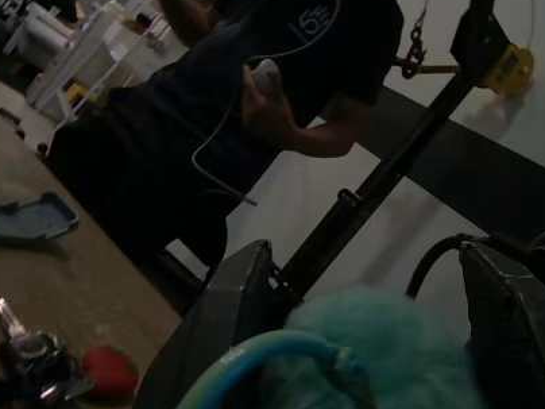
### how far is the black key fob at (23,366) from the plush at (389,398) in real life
Roughly 0.30 meters.

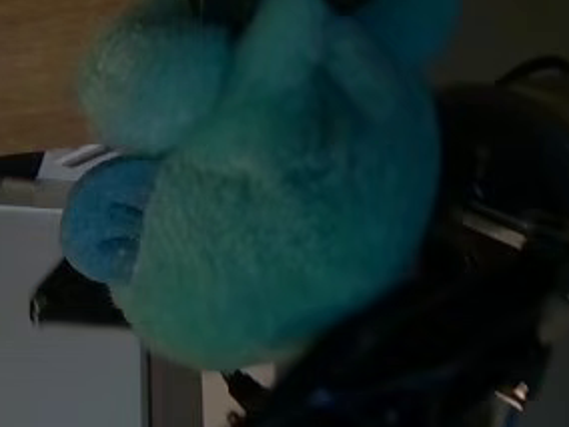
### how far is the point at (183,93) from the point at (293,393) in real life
Roughly 0.05 meters.

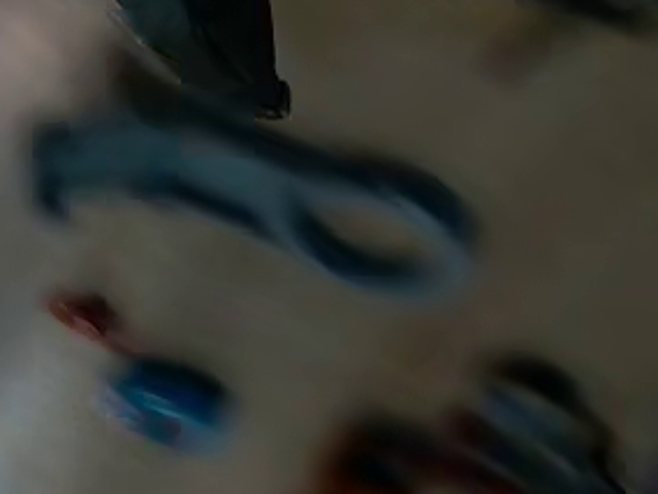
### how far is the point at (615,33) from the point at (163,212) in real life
Roughly 0.19 meters.

